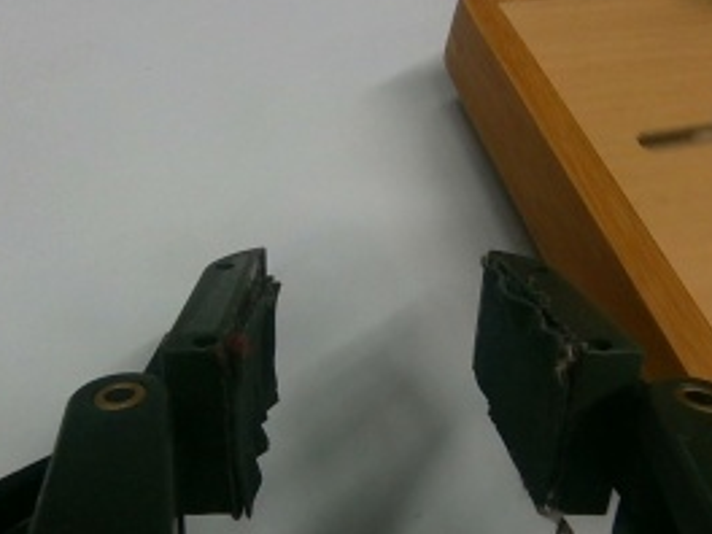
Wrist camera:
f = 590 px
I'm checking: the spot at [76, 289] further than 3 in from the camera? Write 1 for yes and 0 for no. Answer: 1
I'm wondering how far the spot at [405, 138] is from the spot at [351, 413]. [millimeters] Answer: My estimate is 78 mm.
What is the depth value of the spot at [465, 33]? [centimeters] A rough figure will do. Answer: 14 cm, roughly.
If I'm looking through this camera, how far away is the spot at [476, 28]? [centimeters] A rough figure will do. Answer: The spot at [476, 28] sits about 13 cm away.
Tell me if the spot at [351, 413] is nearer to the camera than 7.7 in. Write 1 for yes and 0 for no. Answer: 1
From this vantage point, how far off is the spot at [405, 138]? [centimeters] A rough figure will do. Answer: I'd say 16 cm.
